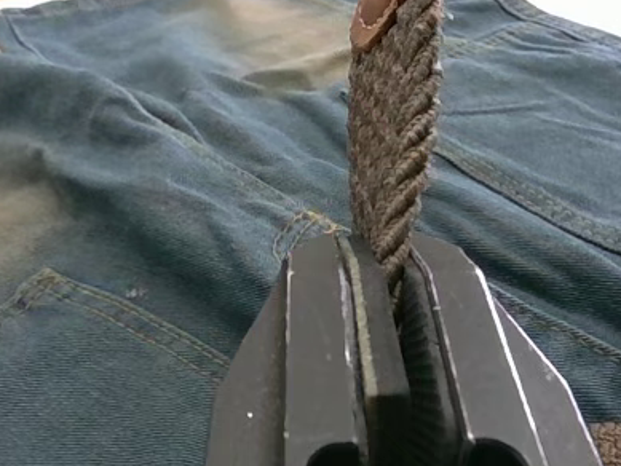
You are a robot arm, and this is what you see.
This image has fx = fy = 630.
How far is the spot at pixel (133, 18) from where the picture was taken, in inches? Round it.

about 18 inches

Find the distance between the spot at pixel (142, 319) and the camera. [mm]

about 228 millimeters

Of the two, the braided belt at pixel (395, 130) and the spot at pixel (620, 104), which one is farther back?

the spot at pixel (620, 104)

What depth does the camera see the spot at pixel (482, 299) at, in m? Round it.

about 0.07 meters

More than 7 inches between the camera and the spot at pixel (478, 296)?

nope

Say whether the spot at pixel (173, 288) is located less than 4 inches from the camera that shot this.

nope

